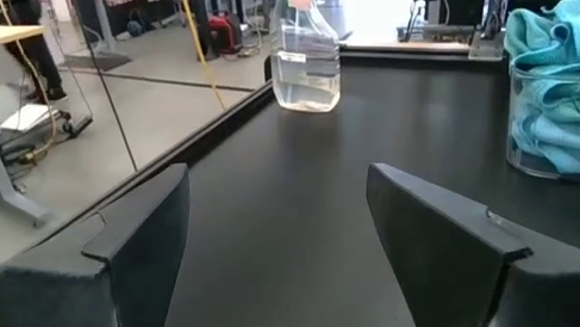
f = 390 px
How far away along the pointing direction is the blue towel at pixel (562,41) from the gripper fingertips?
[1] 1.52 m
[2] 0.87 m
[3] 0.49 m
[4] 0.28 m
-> 4
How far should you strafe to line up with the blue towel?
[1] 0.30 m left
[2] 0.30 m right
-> 2
